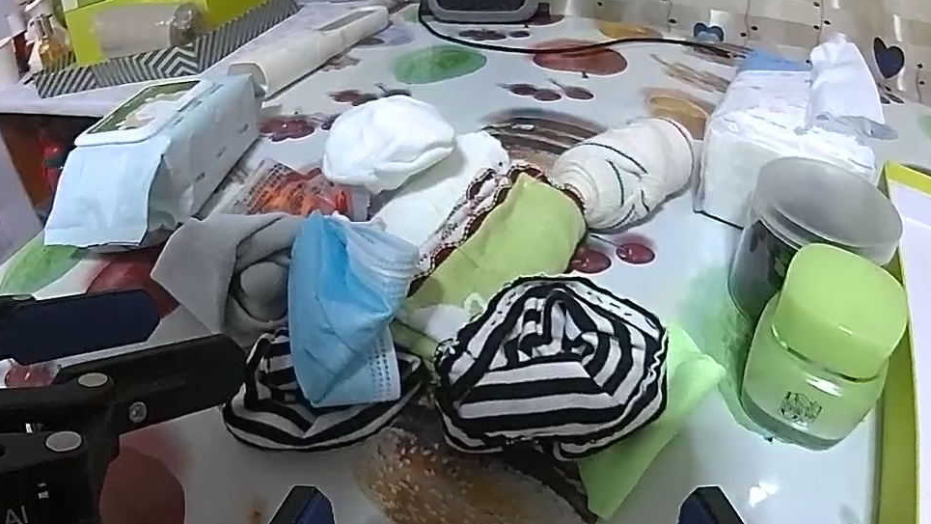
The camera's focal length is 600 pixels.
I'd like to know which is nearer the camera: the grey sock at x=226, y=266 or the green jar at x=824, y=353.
the green jar
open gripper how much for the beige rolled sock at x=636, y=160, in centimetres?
5 cm
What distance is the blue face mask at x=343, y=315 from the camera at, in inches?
7 in
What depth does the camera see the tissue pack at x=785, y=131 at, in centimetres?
25 cm
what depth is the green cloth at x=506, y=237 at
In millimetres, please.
242 mm
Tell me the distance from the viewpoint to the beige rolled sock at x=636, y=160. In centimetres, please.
27 cm
